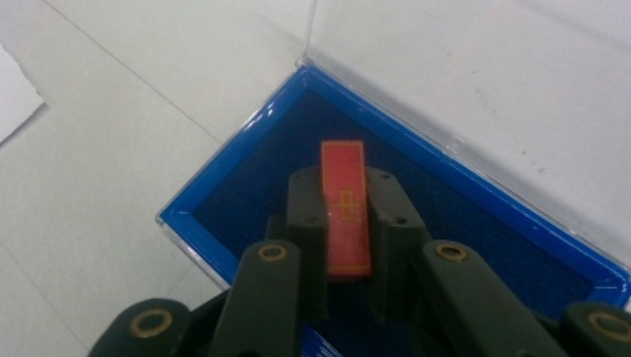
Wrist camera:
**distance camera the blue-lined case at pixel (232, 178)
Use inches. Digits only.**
5.1

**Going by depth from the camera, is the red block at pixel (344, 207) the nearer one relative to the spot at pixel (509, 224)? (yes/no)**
yes

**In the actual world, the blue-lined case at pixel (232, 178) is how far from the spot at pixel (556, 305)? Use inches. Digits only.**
4.5

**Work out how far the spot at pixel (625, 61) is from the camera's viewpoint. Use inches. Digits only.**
6.0

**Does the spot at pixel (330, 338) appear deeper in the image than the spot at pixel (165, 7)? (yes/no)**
no

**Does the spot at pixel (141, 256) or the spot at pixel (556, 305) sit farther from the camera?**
spot at pixel (141, 256)

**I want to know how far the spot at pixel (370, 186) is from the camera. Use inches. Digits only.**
3.7

